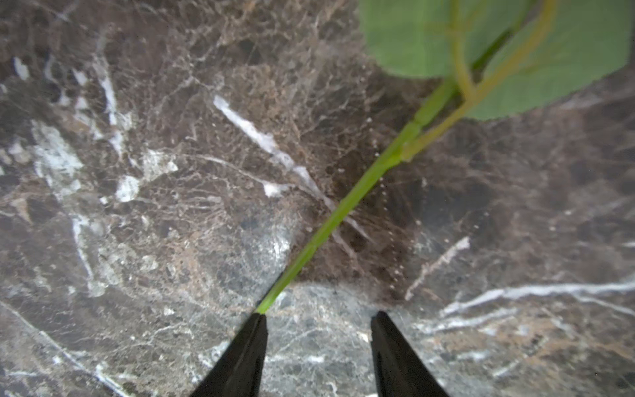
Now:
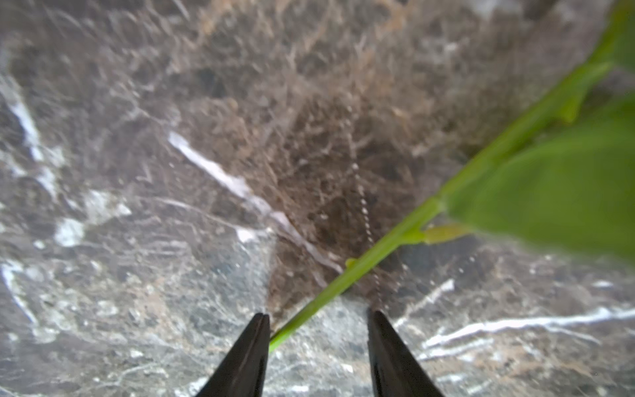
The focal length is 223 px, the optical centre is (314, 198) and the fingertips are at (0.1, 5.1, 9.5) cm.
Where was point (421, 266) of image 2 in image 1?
[435, 221]
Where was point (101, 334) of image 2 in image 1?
[142, 290]
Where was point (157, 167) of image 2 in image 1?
[202, 127]
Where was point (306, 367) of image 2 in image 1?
[322, 334]
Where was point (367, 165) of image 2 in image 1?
[380, 118]
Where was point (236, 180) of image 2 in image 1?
[266, 137]
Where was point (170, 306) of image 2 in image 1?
[201, 262]
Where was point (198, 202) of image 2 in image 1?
[232, 159]
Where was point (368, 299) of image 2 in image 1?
[383, 258]
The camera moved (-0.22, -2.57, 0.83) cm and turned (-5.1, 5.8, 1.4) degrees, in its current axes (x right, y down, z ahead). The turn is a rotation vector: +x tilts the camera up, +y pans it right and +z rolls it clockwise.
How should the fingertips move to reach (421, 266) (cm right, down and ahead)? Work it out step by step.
Same point in image 1: (435, 221)
Lens distortion: small
With the camera's turn undone = (435, 221) rotated by (5.1, -5.8, -1.4) degrees = (407, 198)
Parallax in y = 198 − 266 = -68 px
Pixels from centre = 198 − 198 = 0 px
Depth = (focal length × move down − pixels from centre × move ahead) / parallax = (223 × (-2.57) − 0 × 0.83) / (-68) = (-573.11 − 0) / (-68) = -573.11 / (-68) = 8.4 cm
Right of the camera ≈ 4.0 cm
Down from the camera ≈ 2.4 cm
From the fingertips = (right, down, depth) − fingertips = (4.0, 2.4, 8.4) − (0.1, 5.1, 9.5) = (3.9, -2.7, -1.1) cm
Would closing now pinch that exact spot? no
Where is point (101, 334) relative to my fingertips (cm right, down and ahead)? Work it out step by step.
Same point in image 1: (142, 290)
Lens distortion: small
With the camera's turn undone = (142, 290) rotated by (5.1, -5.8, -1.4) degrees = (112, 279)
Parallax in y = 279 − 334 = -55 px
Pixels from centre = 279 − 198 = 81 px
Depth = (focal length × move down − pixels from centre × move ahead) / parallax = (223 × (-2.57) − 81 × 0.83) / (-55) = (-573.11 − 67.23) / (-55) = -640.34 / (-55) = 11.6 cm
Right of the camera ≈ -11.2 cm
Down from the camera ≈ 6.6 cm
From the fingertips = (right, down, depth) − fingertips = (-11.2, 6.6, 11.6) − (0.1, 5.1, 9.5) = (-11.3, 1.5, 2.1) cm
Would closing now pinch that exact spot? no
